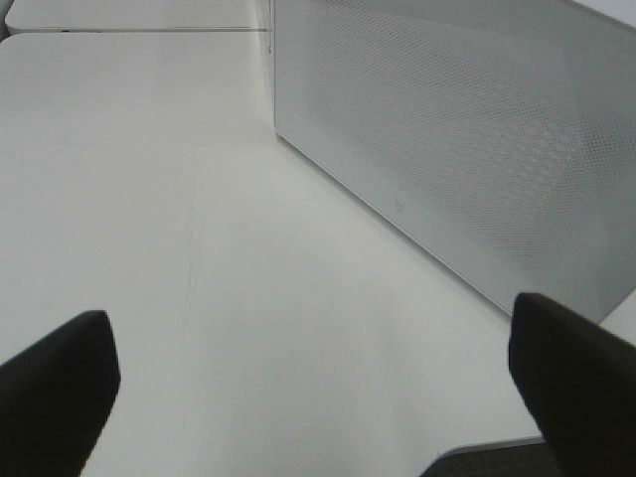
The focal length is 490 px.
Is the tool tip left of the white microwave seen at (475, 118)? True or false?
True.

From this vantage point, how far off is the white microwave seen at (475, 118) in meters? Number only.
0.327

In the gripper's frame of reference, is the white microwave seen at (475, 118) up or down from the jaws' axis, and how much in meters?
up: 0.017

